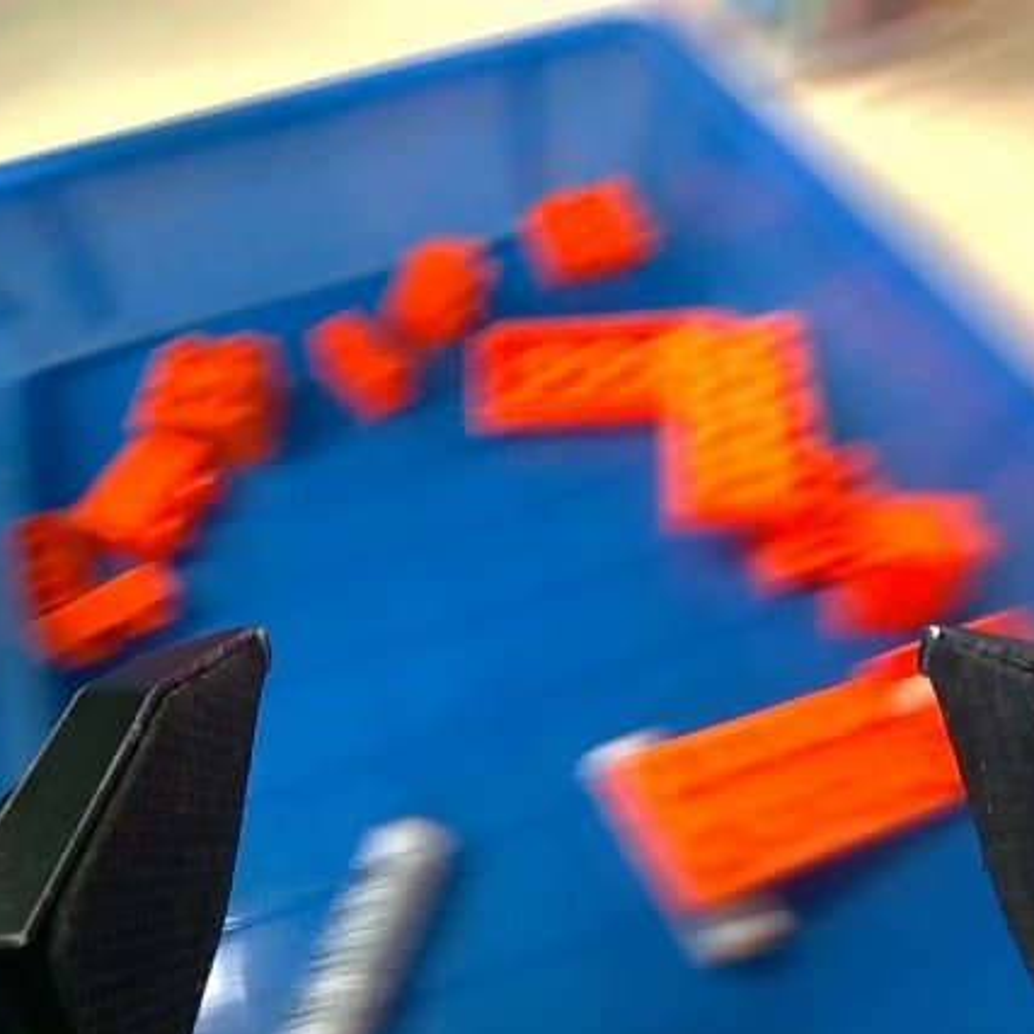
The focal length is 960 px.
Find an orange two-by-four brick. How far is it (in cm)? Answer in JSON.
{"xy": [737, 805], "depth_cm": 18.1}
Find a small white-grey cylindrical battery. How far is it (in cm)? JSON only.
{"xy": [386, 902], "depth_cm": 18.2}
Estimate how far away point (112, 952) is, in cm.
6.5
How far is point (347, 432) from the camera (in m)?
0.27
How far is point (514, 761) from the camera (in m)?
0.21
